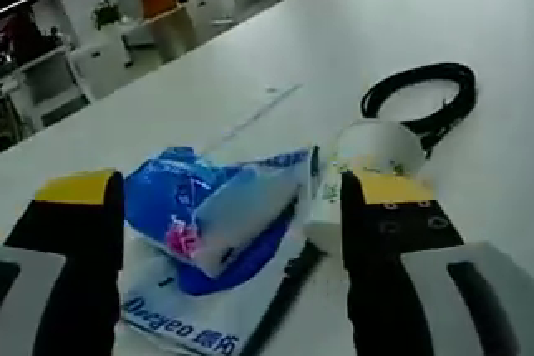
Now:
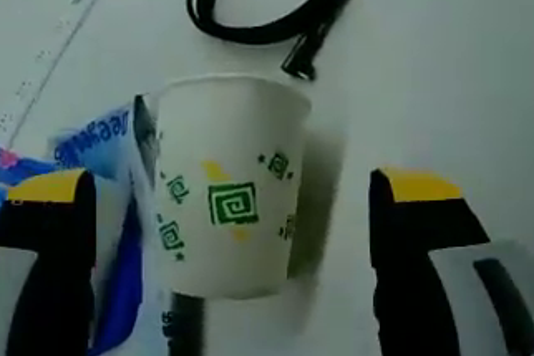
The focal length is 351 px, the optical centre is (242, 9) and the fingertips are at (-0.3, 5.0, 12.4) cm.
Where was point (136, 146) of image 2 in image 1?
[309, 172]
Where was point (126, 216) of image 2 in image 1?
[286, 207]
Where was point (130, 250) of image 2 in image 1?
[279, 225]
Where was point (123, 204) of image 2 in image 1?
[286, 200]
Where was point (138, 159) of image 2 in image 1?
[308, 179]
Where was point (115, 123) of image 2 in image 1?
[296, 157]
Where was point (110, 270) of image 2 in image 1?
[260, 233]
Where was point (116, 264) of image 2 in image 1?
[266, 230]
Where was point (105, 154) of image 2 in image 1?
[280, 172]
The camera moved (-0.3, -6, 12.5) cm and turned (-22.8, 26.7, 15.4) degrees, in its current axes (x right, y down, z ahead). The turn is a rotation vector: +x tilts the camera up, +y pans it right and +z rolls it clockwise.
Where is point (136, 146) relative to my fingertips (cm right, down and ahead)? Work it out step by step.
Match in image 1: (309, 172)
Lens distortion: significant, but it mostly cancels in the depth
Corrected for the turn = (309, 172) rotated by (22.8, -26.7, -15.4) degrees = (163, 22)
Shift in y = 22 - 146 = -124 px
Pixels from centre = 22 - 9 = 13 px
Depth = (focal length · move down - pixels from centre · move ahead) / shift = (351 · (-6) - 13 · 12.5) / (-124) = (-2106 - 162.5) / (-124) = -2268.5 / (-124) = 18.3 cm
Right of the camera ≈ -6.0 cm
Down from the camera ≈ 7.8 cm
Offset = (right, down, depth) - fingertips = (-6.0, 7.8, 18.3) - (-0.3, 5.0, 12.4) = (-5.7, 2.8, 5.9) cm
Is that point where the fingertips would close? no
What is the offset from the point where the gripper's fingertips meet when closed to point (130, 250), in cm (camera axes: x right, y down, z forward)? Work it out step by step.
Match in image 1: (279, 225)
Lens distortion: too large to triangulate
Depth by eye ≈ 14.3 cm
Right of the camera ≈ -5.8 cm
Down from the camera ≈ 12.4 cm
Offset = (right, down, depth) - fingertips = (-5.8, 12.4, 14.3) - (-0.3, 5.0, 12.4) = (-5.5, 7.4, 1.9) cm
Is that point where the fingertips would close? no
